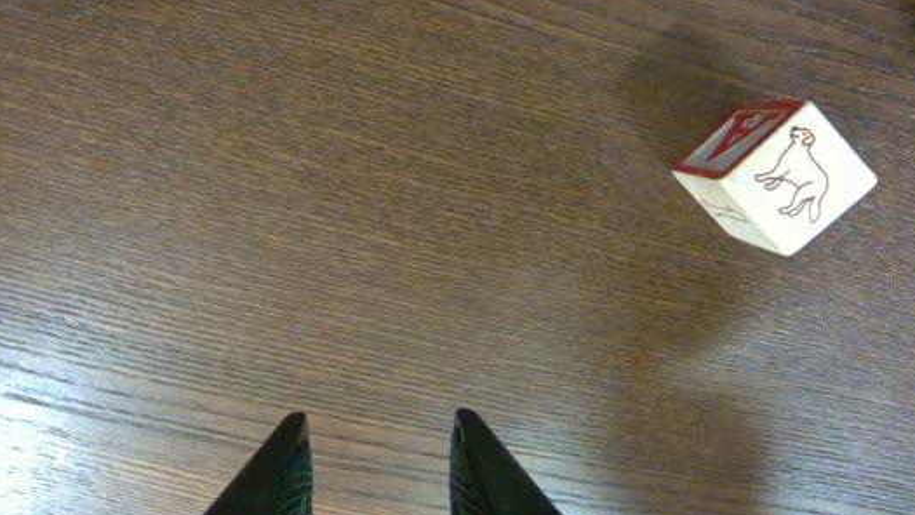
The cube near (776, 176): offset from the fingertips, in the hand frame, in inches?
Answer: 4.1 inches right / 0.9 inches up / 2.7 inches forward
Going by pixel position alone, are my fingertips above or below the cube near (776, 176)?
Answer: below
